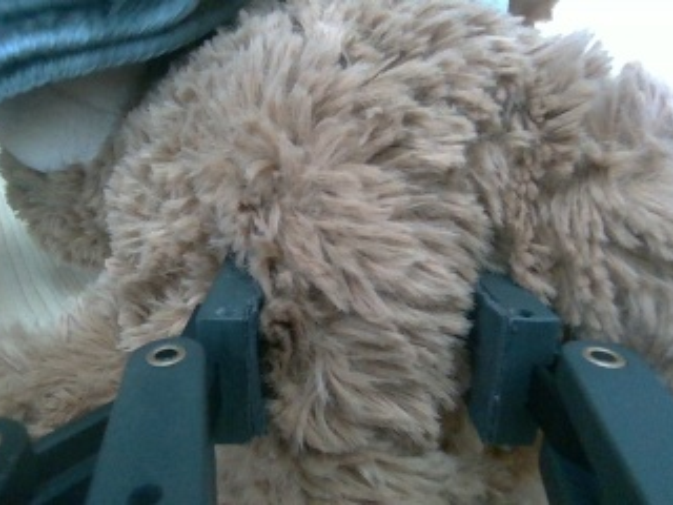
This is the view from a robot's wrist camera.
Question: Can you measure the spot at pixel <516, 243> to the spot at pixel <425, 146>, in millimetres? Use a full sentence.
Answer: The real-world distance between the spot at pixel <516, 243> and the spot at pixel <425, 146> is approximately 23 millimetres.

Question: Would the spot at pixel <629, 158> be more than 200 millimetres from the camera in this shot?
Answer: No

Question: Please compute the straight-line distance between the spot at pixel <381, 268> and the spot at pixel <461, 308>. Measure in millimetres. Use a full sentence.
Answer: The segment joining the spot at pixel <381, 268> and the spot at pixel <461, 308> has a length of 16 millimetres.

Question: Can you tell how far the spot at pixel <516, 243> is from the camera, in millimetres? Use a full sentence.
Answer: The image puts the spot at pixel <516, 243> at a depth of 79 millimetres.

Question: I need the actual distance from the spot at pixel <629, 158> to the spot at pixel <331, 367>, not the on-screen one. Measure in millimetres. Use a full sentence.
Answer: As the crow flies, the spot at pixel <629, 158> to the spot at pixel <331, 367> is 60 millimetres.

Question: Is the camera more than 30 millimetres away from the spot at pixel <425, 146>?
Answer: Yes

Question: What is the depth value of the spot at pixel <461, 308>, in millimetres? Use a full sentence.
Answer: The image puts the spot at pixel <461, 308> at a depth of 75 millimetres.

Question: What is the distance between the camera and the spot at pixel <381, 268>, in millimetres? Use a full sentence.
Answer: The estimated depth of the spot at pixel <381, 268> from the camera is 70 millimetres.

